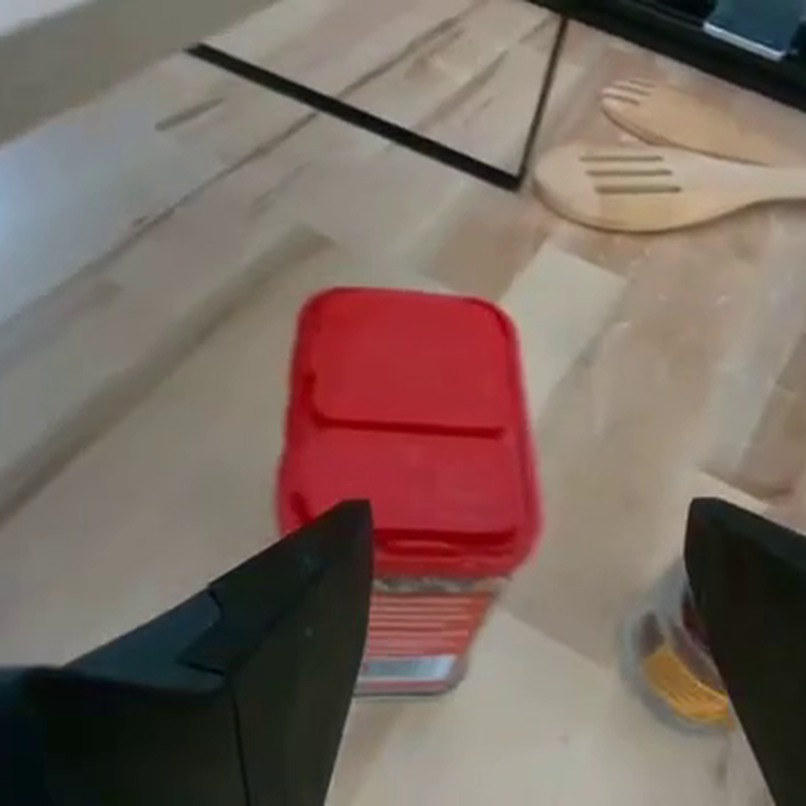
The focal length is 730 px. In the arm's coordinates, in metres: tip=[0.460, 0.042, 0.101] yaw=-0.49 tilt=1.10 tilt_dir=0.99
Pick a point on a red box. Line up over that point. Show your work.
Red box: pixel (404, 484)
Spot straight below the gripper: (418, 749)
Error right in the picture: about -0.015 m
Error up in the picture: about 0.020 m
Picture right, in the arm's axes = (cos(yaw), sin(yaw)) = (cos(-0.49), sin(-0.49)) = (0.882, -0.471)
Picture up, in the arm's axes = (-sin(yaw), cos(yaw)) = (0.471, 0.882)
Move = error right * picture right + error up * picture up = -0.015 * (0.882, -0.471) + 0.020 * (0.471, 0.882) = (-0.004, 0.025) m
New position = tip + move = (0.460, 0.042) + (-0.004, 0.025) = (0.456, 0.067) m
Length of the move = sqrt((-0.004)^2 + 0.025^2) = 0.025 m
Lined up before moving (within 0.02 m)? 0.025 >= 0.02, so no
